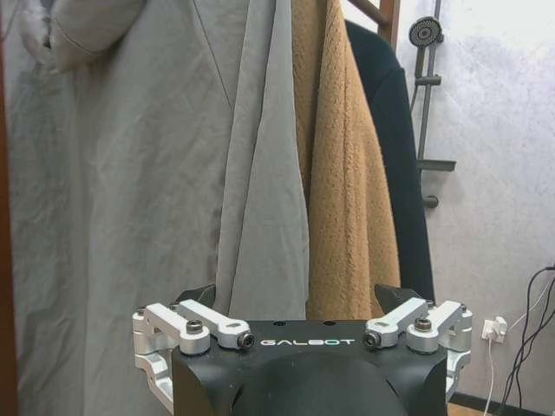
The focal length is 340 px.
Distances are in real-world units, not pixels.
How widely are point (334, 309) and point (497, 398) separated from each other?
5.838 feet

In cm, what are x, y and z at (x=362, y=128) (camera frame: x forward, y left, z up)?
(25.6, -6.3, 6.3)

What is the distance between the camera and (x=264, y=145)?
21.1cm

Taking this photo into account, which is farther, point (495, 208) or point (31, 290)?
point (495, 208)

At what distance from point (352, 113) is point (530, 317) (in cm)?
165.0

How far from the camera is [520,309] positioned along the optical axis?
4.814 feet

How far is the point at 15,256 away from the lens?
29.8 cm

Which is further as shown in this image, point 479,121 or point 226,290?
point 479,121

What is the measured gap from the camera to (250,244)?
21.1 cm

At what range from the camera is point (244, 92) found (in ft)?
0.700

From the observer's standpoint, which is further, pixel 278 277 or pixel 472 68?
pixel 472 68

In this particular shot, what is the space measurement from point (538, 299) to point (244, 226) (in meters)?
1.686

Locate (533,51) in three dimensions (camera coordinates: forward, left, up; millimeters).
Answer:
(1380, -1035, 659)

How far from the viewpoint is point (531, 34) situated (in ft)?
4.521

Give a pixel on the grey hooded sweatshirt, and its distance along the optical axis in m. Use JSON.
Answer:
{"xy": [156, 173], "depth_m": 0.256}

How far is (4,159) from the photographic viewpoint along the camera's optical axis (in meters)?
0.284

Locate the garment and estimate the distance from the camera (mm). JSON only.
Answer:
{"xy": [400, 165], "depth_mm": 358}

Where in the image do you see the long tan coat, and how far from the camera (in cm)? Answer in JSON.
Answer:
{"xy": [342, 173], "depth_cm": 23.5}

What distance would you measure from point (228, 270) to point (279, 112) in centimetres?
10.5

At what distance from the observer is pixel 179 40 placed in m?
0.235
